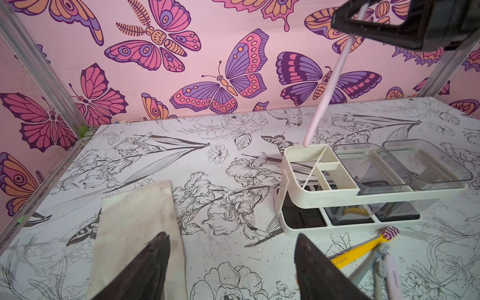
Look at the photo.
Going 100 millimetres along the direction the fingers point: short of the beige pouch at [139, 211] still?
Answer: yes
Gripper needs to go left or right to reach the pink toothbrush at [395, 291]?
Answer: right
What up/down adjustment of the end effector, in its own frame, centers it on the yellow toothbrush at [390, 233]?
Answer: 141 millimetres down
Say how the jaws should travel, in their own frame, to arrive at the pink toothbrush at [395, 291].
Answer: 212 millimetres right, 166 millimetres down and 53 millimetres forward
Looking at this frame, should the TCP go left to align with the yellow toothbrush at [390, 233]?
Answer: no
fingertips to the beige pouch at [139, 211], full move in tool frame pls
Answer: 166 millimetres left, 145 millimetres down and 157 millimetres forward
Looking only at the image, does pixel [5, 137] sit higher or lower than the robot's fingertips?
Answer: higher
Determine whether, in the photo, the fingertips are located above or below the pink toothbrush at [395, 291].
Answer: above
